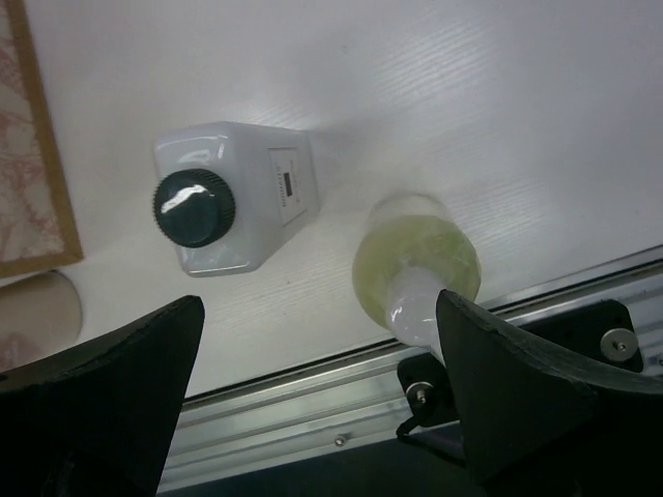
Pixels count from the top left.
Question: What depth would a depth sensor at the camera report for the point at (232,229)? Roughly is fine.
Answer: Roughly 19 cm.

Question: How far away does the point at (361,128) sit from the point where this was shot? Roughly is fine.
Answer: The point at (361,128) sits about 33 cm away.

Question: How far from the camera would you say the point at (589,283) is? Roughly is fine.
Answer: Roughly 34 cm from the viewpoint.

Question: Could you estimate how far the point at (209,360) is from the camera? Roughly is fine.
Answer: 41 cm, roughly.

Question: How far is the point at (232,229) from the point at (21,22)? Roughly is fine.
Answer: Around 32 cm.

